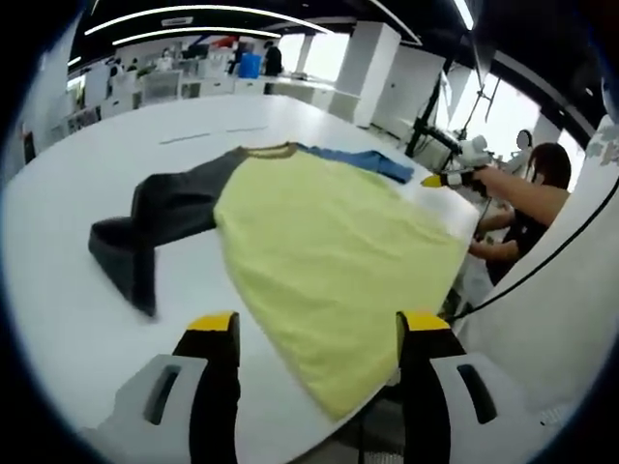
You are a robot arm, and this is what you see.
Estimate depth: the surface at (270, 253).
Answer: 8.5 inches
Estimate depth: the surface at (311, 194).
Answer: 12.5 inches
Estimate depth: the surface at (297, 392).
Answer: 4.9 inches
Estimate depth: the surface at (200, 124).
Answer: 18.3 inches
Estimate depth: the surface at (200, 138).
Answer: 15.5 inches
Estimate depth: the surface at (386, 268).
Answer: 9.6 inches
How far is the surface at (362, 178) from me, looking through this camera?
Answer: 16.0 inches
